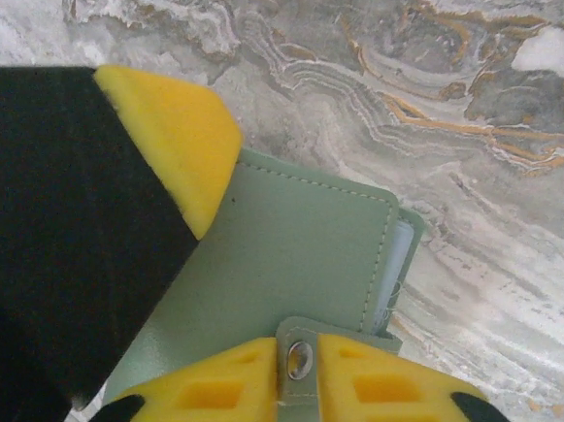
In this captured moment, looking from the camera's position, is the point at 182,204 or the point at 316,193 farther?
the point at 316,193

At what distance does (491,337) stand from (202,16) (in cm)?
18.2

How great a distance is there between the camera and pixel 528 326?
13.4cm

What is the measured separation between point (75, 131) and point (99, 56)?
0.16m

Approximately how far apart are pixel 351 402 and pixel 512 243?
106 millimetres

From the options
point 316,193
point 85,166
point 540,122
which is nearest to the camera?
point 85,166

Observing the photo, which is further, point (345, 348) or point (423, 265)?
point (423, 265)

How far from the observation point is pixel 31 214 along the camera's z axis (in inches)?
2.31

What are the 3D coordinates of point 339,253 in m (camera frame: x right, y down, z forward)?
(0.016, 0.012, 0.106)

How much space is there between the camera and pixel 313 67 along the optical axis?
0.522 feet

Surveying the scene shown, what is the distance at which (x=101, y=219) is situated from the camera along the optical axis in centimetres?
6.5

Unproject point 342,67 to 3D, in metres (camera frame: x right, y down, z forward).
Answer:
(0.025, -0.059, 0.155)

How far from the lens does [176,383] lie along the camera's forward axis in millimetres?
70

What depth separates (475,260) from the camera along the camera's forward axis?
0.14 meters

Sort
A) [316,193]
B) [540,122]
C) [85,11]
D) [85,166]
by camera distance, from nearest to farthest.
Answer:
[85,166] < [316,193] < [540,122] < [85,11]

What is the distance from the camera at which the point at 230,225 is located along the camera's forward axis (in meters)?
0.10

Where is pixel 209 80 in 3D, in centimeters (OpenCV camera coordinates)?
(-3.3, -6.0, 17.4)

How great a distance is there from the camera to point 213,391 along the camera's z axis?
0.238 ft

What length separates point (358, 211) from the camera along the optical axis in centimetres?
10.7

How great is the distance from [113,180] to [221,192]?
0.88 inches

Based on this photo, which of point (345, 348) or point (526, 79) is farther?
point (526, 79)

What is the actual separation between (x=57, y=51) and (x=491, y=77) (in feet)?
0.68
